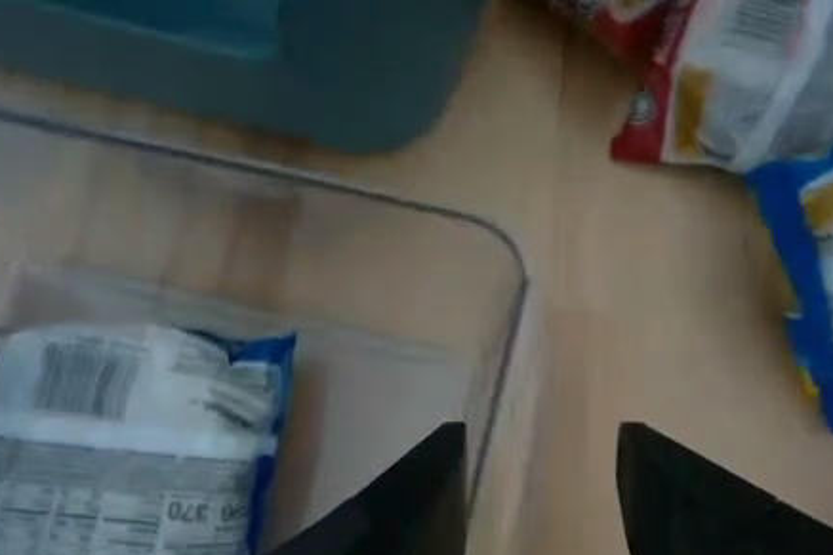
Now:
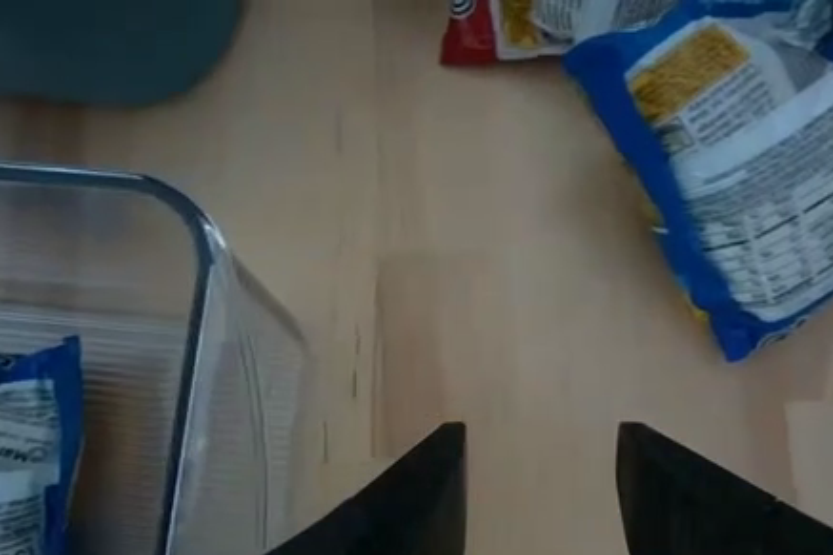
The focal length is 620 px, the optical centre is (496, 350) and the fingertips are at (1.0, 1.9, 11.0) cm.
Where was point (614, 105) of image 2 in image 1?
[783, 213]
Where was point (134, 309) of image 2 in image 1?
[329, 318]
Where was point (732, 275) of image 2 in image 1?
out of view
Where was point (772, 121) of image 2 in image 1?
out of view
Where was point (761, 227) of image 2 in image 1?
out of view
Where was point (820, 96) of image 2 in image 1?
out of view
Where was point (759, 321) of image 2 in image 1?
out of view
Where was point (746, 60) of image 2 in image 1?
out of view
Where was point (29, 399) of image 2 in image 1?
[261, 378]
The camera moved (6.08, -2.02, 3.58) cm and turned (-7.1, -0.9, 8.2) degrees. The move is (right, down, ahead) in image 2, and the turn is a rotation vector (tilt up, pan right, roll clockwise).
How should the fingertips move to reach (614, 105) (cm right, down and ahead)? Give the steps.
Match in image 1: (783, 213)
Lens distortion: small
Without the rotation = (783, 213) rotated by (7.1, 0.9, -8.2) degrees = (778, 86)
Shift in x = 778 - 614 = 164 px
Pixels from centre = 778 - 496 = 282 px
Depth = (focal length * move right - pixels from centre * move ahead) / shift = (620 * 6.08 - 282 * 3.58) / 164 = (3769.6 - 1009.56) / 164 = 2760.04 / 164 = 16.8 cm
Right of the camera = (x - centre x) * depth / focal length = (614 - 496) * 16.8 / 620 = 3.2 cm
Down from the camera = (y - centre y) * depth / focal length = (105 - 350) * 16.8 / 620 = -6.6 cm
From the fingertips = (right, down, depth) - fingertips = (3.2, -6.6, 16.8) - (1.0, 1.9, 11.0) = (2.2, -8.5, 5.8) cm
If I closed now, would that point be between the fingertips? no
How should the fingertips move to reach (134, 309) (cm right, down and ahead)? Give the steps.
Match in image 1: (329, 318)
Lens distortion: small
Without the rotation = (329, 318) rotated by (7.1, 0.9, -8.2) degrees = (329, 264)
Shift in x = 329 - 134 = 195 px
Pixels from centre = 329 - 496 = -167 px
Depth = (focal length * move right - pixels from centre * move ahead) / shift = (620 * 6.08 - (-167) * 3.58) / 195 = (3769.6 - (-597.86)) / 195 = 4367.46 / 195 = 22.4 cm
Right of the camera = (x - centre x) * depth / focal length = (134 - 496) * 22.4 / 620 = -13.1 cm
Down from the camera = (y - centre y) * depth / focal length = (309 - 350) * 22.4 / 620 = -1.5 cm
From the fingertips = (right, down, depth) - fingertips = (-13.1, -1.5, 22.4) - (1.0, 1.9, 11.0) = (-14.1, -3.4, 11.4) cm
If I closed now, would that point be between the fingertips? no
